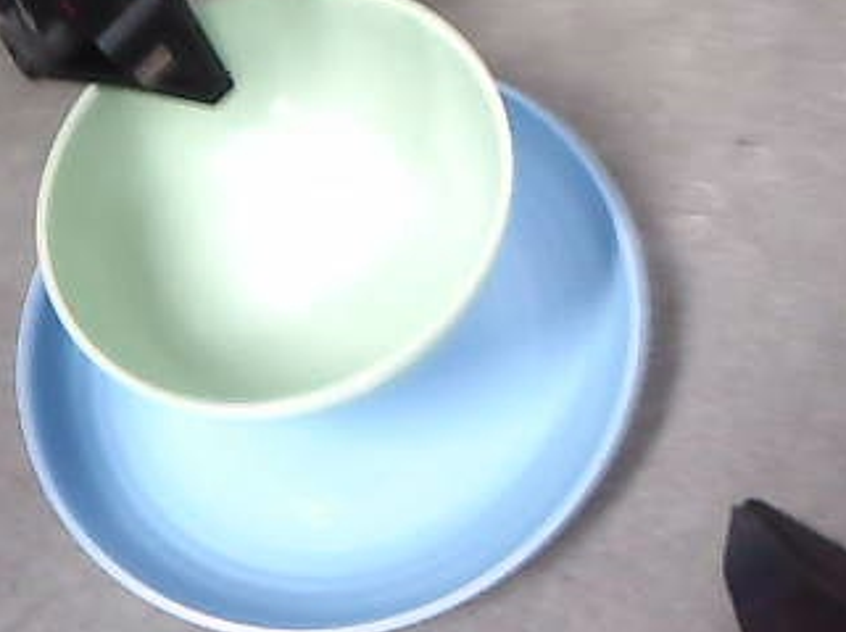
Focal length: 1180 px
From the hand's current position, the blue plate located at 359,517 is to the right.
Measured along the approach axis, the fingertips are short of the blue plate located at 359,517 by 20.5cm.
